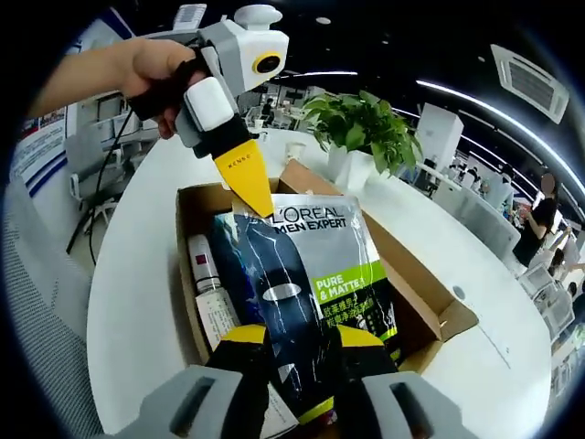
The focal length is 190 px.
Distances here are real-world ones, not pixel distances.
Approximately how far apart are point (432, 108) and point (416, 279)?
5.950m

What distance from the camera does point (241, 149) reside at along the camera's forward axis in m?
0.097

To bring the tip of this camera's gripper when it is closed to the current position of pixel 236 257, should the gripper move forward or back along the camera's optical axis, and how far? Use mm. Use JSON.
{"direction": "forward", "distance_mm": 61}

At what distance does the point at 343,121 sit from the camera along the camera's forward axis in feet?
1.524

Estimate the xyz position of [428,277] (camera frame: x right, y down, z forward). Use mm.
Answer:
(197, 66, 250)

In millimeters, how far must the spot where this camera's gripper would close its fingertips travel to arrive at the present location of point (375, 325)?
47

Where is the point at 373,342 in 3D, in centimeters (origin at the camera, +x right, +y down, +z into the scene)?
(3.6, 5.4, 8.2)

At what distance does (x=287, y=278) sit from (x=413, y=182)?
441.1cm

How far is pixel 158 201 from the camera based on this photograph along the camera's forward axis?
12.63 inches

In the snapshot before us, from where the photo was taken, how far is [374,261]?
147 millimetres

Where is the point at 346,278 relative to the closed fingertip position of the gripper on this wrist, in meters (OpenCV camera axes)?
(0.020, -0.026, 0.001)

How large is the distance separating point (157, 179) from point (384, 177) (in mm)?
936

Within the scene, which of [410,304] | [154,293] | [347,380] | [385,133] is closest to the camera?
[347,380]

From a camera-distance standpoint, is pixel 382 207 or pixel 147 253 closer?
pixel 147 253

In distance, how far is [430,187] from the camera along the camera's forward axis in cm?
333.0

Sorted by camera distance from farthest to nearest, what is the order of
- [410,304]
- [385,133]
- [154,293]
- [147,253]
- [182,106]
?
[385,133]
[147,253]
[154,293]
[410,304]
[182,106]

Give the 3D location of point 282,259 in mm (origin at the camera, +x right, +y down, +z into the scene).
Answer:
(-11, 14, 110)

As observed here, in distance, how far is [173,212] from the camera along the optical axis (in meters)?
0.305

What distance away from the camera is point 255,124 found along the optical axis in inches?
50.97

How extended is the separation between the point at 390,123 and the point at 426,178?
3894mm

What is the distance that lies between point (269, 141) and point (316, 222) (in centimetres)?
99.1

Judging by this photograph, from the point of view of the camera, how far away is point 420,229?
483 mm

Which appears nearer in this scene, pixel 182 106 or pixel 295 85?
pixel 182 106

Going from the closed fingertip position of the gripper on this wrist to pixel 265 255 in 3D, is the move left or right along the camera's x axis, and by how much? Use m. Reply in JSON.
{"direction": "left", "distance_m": 0.032}

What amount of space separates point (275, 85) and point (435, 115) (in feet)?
16.357

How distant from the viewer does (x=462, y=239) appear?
537 millimetres

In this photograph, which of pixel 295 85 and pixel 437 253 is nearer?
pixel 437 253
